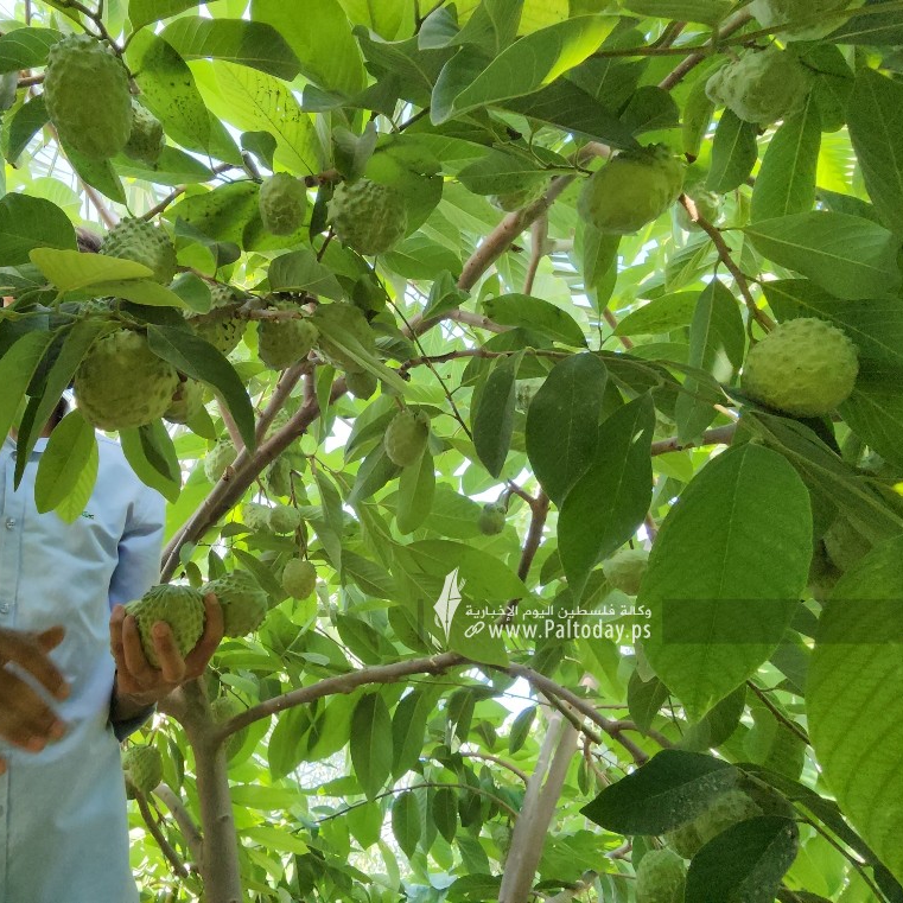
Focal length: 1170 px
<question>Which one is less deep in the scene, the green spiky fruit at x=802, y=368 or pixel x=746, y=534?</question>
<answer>The nearer one is pixel x=746, y=534.</answer>
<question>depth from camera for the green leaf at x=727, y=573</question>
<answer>Approximately 67.0 centimeters.</answer>
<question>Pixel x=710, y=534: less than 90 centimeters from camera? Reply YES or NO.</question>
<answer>YES</answer>
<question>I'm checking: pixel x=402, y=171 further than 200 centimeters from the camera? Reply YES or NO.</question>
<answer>NO</answer>
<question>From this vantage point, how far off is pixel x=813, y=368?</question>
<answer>That's 78.2 centimeters.</answer>
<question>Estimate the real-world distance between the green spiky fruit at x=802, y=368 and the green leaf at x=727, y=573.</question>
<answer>They're about 19.4 centimeters apart.</answer>
